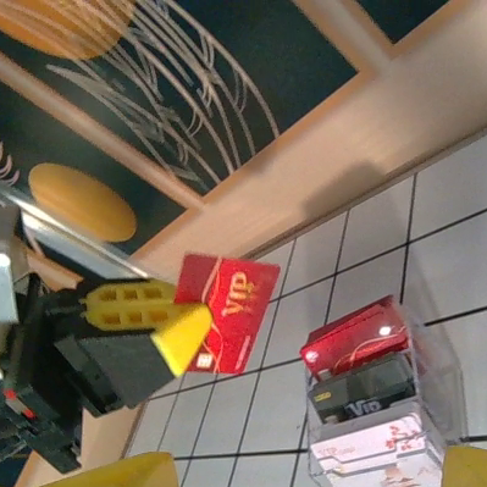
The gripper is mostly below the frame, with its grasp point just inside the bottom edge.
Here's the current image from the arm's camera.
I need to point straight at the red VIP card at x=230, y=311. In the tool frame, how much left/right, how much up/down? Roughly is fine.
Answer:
The gripper should go 0.04m to the left and 0.06m down.
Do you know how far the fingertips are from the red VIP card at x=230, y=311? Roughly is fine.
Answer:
I'd put it at 0.19m.
